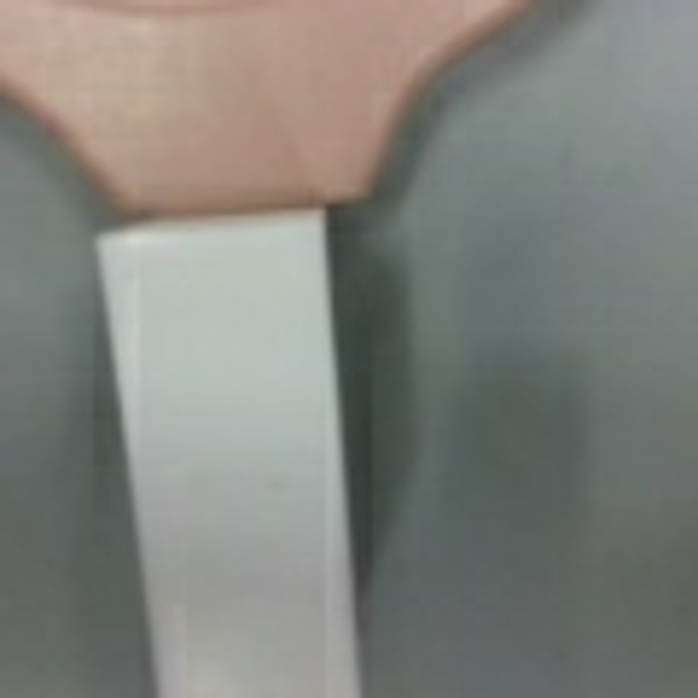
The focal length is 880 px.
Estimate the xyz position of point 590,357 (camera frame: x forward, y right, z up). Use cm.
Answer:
(12.3, 3.0, 0.3)

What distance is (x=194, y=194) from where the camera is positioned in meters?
0.101

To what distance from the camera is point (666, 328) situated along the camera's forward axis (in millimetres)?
123

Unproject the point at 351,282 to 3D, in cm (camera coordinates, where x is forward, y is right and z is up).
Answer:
(12.0, -0.3, 1.3)

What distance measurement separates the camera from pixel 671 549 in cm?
13.1

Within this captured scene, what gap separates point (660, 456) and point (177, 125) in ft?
0.261

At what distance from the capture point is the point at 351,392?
0.123 m

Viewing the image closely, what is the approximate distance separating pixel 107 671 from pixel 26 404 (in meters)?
0.042

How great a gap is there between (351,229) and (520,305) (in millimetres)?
25

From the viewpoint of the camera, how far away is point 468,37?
3.90 inches

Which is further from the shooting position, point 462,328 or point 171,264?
point 462,328

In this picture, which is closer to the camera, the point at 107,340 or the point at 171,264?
the point at 171,264

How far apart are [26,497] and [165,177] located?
0.174ft

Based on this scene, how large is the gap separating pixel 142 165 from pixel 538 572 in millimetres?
79

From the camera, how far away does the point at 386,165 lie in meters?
0.117

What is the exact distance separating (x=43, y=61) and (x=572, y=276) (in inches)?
2.77

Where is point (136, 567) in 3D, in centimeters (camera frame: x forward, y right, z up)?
(12.8, -3.5, -2.8)

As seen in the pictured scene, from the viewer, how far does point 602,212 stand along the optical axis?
0.391ft

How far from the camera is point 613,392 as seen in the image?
125 mm

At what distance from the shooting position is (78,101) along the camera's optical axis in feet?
0.322
